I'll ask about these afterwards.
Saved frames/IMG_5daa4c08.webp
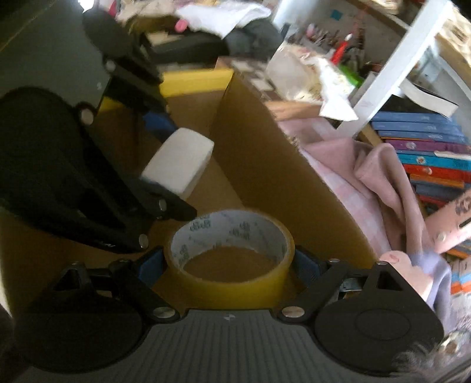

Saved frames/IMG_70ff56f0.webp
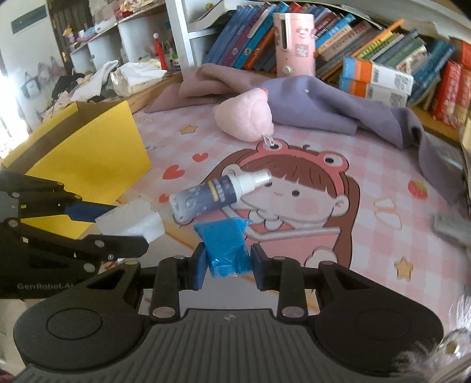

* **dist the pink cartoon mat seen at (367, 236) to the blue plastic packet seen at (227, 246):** 0.17 m.
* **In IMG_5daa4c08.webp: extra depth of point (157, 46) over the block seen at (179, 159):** 0.26 m.
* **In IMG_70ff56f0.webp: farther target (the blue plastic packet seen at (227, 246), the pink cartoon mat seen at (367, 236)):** The pink cartoon mat.
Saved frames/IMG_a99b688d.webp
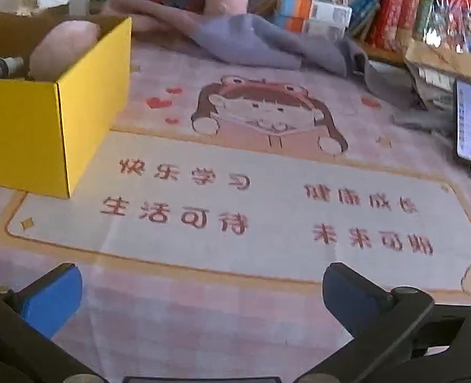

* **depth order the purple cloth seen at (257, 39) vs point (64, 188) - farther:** The purple cloth seen at (257, 39).
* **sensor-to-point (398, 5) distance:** 0.77 m.
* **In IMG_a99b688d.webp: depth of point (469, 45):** 0.74 m.
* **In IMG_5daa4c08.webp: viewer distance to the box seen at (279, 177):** 0.19 m.
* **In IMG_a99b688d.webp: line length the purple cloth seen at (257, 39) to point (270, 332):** 0.52 m.
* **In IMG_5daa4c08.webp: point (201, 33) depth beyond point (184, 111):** 0.22 m.
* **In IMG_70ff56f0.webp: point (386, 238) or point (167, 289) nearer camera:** Point (167, 289).
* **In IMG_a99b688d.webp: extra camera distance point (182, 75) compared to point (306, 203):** 0.20 m.
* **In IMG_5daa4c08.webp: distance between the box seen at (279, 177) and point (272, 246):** 0.07 m.
